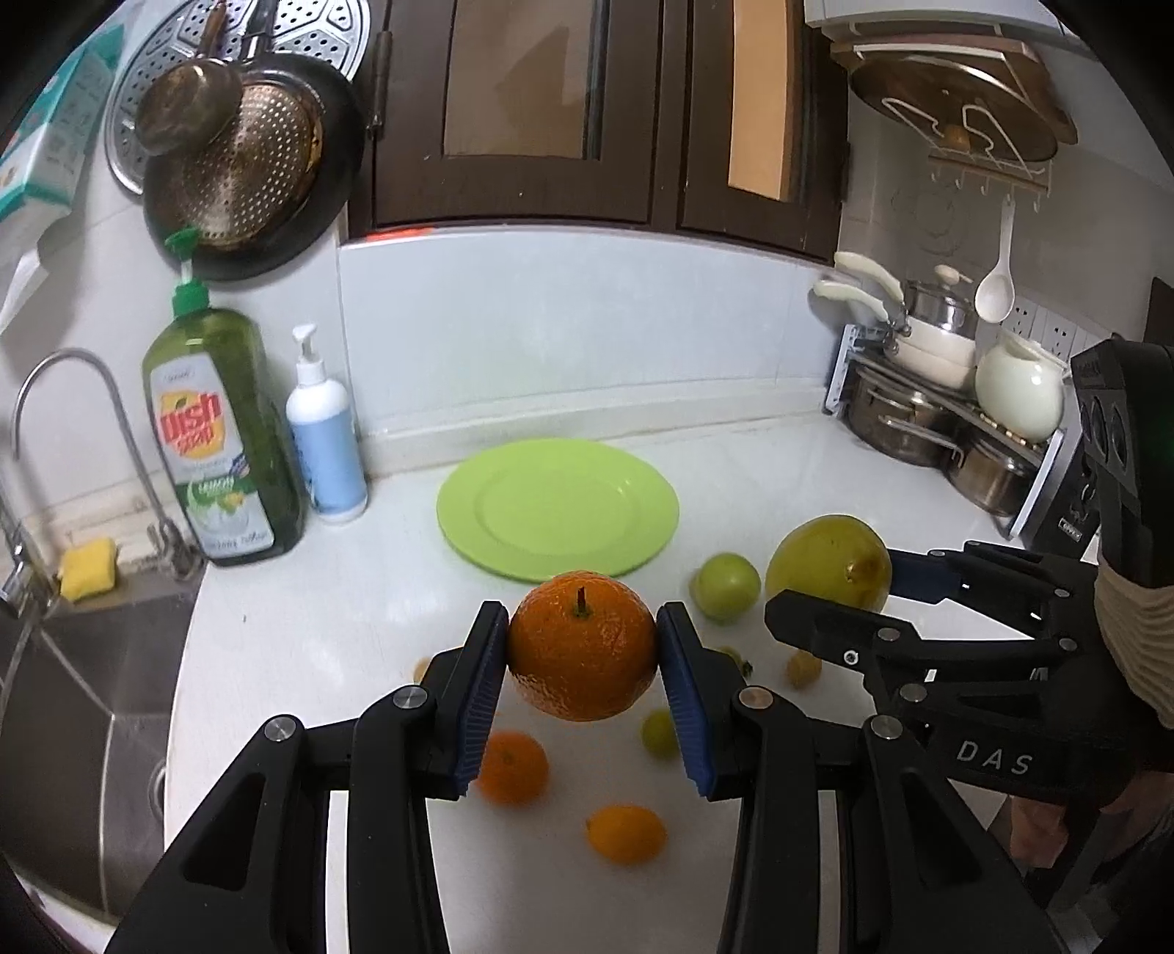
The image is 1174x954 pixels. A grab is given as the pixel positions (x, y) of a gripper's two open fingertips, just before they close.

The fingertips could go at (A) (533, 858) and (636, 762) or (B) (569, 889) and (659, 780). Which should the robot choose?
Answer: B

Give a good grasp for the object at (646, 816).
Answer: [[621, 793], [627, 886]]

